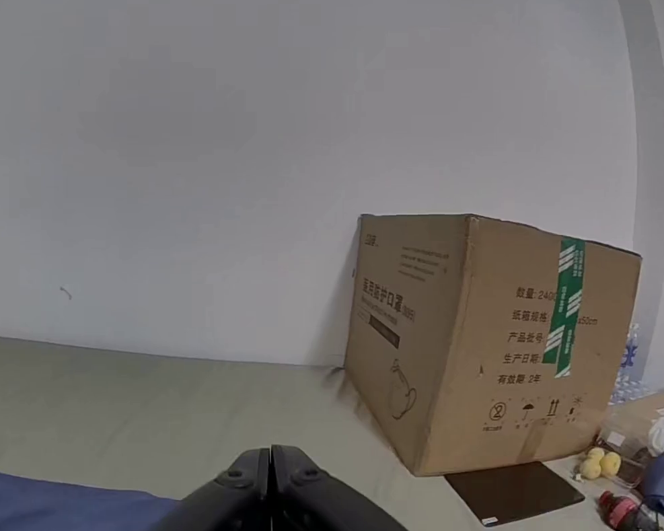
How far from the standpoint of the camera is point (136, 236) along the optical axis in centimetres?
104.9

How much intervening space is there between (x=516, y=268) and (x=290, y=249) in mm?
696

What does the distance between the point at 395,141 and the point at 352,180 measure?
197mm

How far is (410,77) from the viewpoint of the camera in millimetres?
1177

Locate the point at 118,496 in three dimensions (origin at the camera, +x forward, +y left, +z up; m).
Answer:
(0.445, 0.315, -0.352)

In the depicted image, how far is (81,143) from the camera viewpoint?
97.0 centimetres

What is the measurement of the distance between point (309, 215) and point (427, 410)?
69.4cm

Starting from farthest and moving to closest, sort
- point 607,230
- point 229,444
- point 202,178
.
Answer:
1. point 607,230
2. point 202,178
3. point 229,444

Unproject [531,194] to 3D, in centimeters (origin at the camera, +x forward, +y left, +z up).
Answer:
(133.2, -76.6, 27.1)

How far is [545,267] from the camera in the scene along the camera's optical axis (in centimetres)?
66.0

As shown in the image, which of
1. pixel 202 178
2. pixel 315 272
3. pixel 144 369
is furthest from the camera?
pixel 315 272

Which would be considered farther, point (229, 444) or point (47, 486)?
point (229, 444)

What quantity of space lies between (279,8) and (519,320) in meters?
1.129

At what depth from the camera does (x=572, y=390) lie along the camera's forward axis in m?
0.721

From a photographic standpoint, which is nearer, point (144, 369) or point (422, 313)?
point (422, 313)

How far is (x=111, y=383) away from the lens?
817mm

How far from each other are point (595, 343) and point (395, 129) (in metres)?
0.851

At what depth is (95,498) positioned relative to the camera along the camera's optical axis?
1.395 feet

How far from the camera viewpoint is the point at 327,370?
3.878 feet

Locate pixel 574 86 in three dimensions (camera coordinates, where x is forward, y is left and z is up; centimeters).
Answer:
(132.2, -104.8, 75.6)

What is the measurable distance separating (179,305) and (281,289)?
322mm

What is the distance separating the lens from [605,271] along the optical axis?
70.6 cm

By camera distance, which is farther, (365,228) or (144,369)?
(365,228)
